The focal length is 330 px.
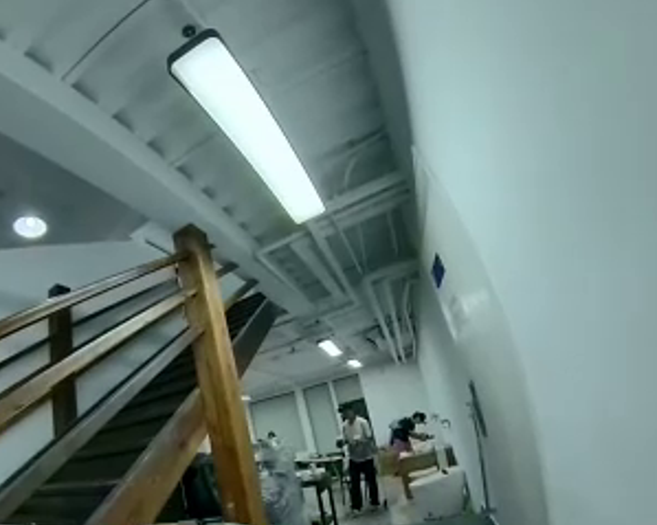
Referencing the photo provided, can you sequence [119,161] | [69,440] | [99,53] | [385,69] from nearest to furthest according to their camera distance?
1. [69,440]
2. [99,53]
3. [119,161]
4. [385,69]

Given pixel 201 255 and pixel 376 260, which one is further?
pixel 376 260

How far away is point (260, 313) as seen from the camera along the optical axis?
9.044 feet

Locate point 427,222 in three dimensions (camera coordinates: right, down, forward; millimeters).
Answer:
(566, -232, 2042)

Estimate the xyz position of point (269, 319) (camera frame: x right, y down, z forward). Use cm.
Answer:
(-50.4, 49.2, 287.7)

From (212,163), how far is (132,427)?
1.572 metres

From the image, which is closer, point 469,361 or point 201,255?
point 201,255

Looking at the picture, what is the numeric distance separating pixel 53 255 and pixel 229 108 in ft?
7.526

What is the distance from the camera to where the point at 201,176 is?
1.927m

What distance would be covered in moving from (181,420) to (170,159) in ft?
4.597

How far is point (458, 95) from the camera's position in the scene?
0.995 m

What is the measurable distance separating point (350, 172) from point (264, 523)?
216.0 cm

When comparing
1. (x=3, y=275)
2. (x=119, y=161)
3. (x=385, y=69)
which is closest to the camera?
(x=119, y=161)

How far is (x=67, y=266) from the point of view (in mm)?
2377

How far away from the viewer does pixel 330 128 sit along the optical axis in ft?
6.580

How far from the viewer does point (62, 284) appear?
7.339 feet

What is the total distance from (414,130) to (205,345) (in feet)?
4.640

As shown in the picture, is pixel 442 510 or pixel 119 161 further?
pixel 442 510

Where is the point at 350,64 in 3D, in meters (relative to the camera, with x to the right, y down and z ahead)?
(0.157, -0.987, 1.697)

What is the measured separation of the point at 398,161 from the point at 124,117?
1.573 metres

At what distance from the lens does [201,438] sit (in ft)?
4.258

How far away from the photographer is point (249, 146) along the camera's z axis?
1448 millimetres

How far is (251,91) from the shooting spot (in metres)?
1.229
